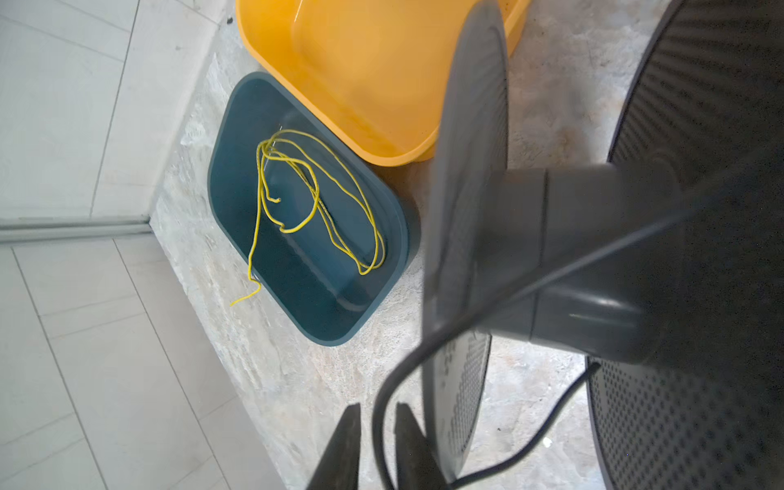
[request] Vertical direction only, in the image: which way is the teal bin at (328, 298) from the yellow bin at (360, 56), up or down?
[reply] down
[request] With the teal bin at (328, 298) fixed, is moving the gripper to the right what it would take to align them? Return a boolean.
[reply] false
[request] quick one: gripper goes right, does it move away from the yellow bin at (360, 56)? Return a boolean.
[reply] true
